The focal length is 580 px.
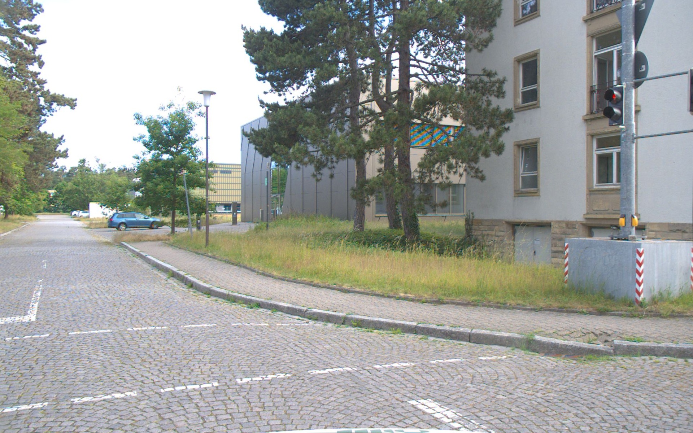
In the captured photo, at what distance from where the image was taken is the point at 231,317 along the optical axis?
9041 mm

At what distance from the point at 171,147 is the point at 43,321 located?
23.8 m

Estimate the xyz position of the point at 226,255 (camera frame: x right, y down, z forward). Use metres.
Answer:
(-3.80, 1.23, 17.66)

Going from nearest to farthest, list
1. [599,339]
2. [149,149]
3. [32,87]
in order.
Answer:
[599,339] → [149,149] → [32,87]

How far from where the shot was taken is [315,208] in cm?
4496

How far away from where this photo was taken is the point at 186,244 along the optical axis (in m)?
23.4

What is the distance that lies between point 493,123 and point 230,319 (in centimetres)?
1547

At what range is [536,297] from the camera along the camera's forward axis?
937 cm

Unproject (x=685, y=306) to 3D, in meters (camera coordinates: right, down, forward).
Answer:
(4.92, 1.32, 8.60)

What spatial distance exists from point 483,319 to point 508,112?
14.9 m

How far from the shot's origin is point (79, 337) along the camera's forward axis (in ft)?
23.7

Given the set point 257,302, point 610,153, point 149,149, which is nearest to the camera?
point 257,302

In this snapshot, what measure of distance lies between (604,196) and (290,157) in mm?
11434

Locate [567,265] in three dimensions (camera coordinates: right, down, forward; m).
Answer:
(3.65, 0.84, 9.86)

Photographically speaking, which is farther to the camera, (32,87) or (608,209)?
(32,87)

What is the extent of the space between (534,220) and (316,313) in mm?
16900

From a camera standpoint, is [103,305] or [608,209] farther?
[608,209]

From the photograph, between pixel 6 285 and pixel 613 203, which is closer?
pixel 6 285

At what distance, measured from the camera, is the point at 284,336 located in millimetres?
7707

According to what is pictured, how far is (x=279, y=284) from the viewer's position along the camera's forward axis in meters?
12.1

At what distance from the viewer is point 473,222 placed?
91.1 ft

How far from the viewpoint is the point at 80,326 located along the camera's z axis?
26.4 feet

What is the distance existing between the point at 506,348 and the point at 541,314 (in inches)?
65.6
